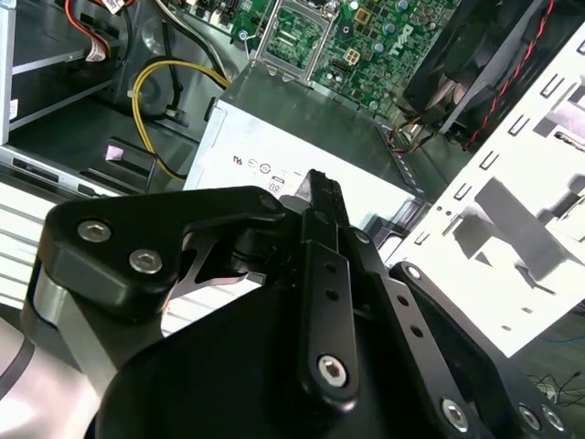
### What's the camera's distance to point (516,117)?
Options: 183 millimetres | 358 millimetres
183 millimetres

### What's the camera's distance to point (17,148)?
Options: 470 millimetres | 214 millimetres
214 millimetres

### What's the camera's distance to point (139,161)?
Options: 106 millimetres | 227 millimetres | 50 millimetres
227 millimetres

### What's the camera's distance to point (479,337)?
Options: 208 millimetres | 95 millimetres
95 millimetres

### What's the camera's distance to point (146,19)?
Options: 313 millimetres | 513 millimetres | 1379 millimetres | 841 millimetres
313 millimetres

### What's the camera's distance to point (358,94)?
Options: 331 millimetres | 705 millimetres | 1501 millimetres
331 millimetres

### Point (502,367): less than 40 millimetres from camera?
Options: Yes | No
No

